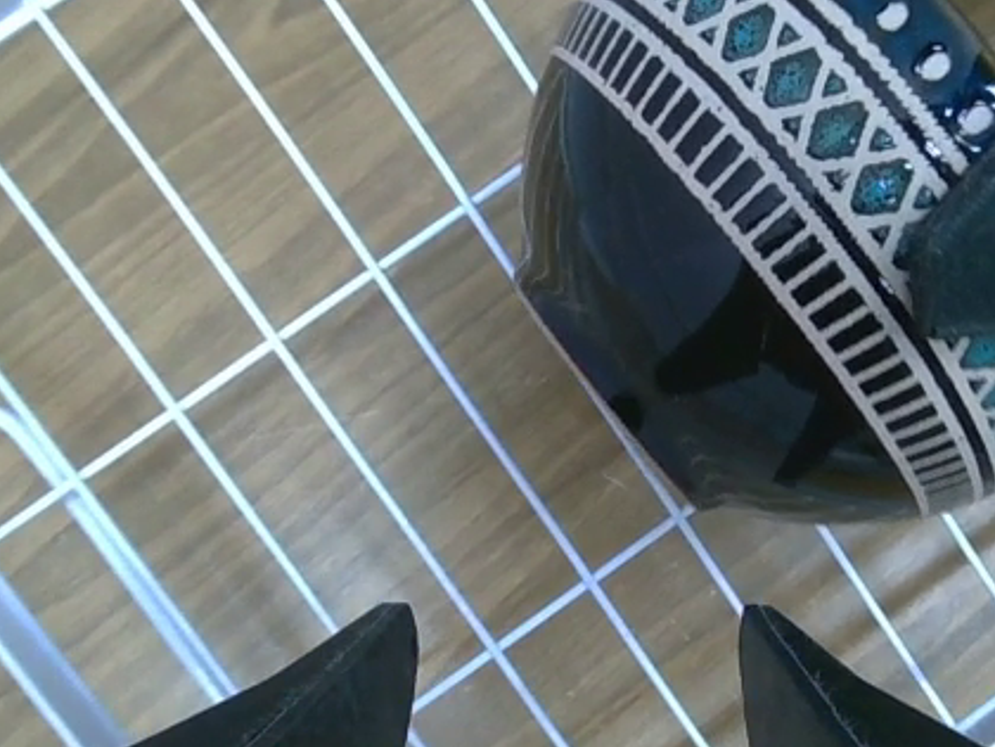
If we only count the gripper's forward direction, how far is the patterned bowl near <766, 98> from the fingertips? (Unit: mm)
Around 25 mm.
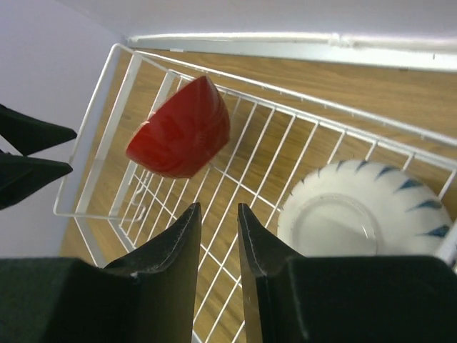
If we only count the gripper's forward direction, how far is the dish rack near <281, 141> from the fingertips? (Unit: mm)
Around 153 mm.
